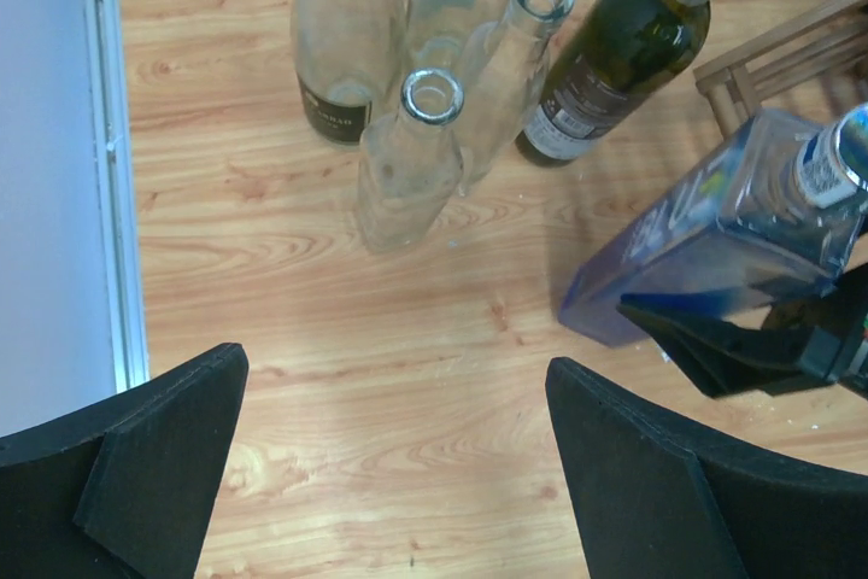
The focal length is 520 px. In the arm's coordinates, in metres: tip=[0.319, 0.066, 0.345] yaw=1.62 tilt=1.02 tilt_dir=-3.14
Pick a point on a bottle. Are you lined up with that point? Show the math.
Bottle: pixel (640, 36)
Going straight down, the gripper lands at: (374, 366)
Gap right in the picture: about 0.156 m
Gap up in the picture: about 0.202 m
Picture right, in the arm's axes = (cos(yaw), sin(yaw)) = (cos(1.62), sin(1.62)) = (-0.049, 0.999)
Picture up, in the arm's axes = (-sin(yaw), cos(yaw)) = (-0.999, -0.049)
Move = gap right * picture right + gap up * picture up = 0.156 * (-0.049, 0.999) + 0.202 * (-0.999, -0.049) = (-0.209, 0.146) m
Goal = tip + move = (0.319, 0.066) + (-0.209, 0.146) = (0.110, 0.212) m
Length of the move = sqrt((-0.209)^2 + 0.146^2) = 0.255 m
Lined up (within 0.02 m)? 0.255 >= 0.02, so no
